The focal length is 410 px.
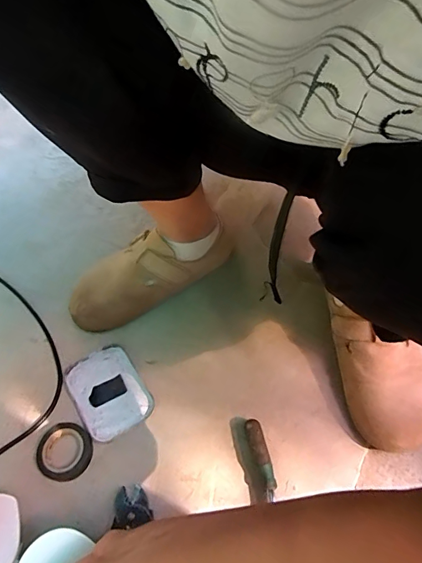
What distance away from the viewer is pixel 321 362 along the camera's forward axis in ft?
1.73

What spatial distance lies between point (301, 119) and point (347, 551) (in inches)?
8.01

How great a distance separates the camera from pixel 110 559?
27.9 centimetres

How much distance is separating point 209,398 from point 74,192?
16.82 inches

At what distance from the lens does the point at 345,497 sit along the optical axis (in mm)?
239

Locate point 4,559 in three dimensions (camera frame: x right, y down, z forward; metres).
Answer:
(-0.171, 0.229, 0.341)

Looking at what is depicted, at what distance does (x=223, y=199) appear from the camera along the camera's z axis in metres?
0.72

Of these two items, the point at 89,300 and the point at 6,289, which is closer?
the point at 89,300

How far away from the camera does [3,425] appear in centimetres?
46.6

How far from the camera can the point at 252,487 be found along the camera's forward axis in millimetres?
440

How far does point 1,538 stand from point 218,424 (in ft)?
0.76

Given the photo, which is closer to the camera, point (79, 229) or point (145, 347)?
point (145, 347)

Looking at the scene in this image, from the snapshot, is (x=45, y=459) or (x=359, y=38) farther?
(x=45, y=459)

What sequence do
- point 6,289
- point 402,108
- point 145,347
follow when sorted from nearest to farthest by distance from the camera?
point 402,108 < point 145,347 < point 6,289

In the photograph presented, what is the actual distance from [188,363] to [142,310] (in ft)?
0.30

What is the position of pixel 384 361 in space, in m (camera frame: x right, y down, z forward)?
(0.188, 0.087, 0.470)

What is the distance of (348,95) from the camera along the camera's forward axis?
168mm

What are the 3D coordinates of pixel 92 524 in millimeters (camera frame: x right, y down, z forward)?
(-119, 241, 415)

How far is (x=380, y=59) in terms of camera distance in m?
0.15

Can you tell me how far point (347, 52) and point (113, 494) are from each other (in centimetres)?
43.9

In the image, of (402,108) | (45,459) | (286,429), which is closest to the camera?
(402,108)

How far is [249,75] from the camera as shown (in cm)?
18.2

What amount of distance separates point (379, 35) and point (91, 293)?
0.45 meters
